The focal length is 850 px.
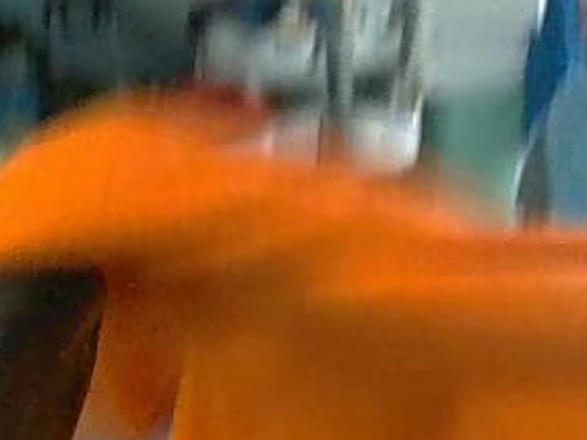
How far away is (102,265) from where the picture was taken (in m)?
0.089

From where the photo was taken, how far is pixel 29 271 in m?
0.081

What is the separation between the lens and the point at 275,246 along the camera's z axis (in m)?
0.087

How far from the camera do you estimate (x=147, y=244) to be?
0.087 m

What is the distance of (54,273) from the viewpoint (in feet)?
0.272

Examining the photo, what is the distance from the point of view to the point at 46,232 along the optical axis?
8.5 centimetres
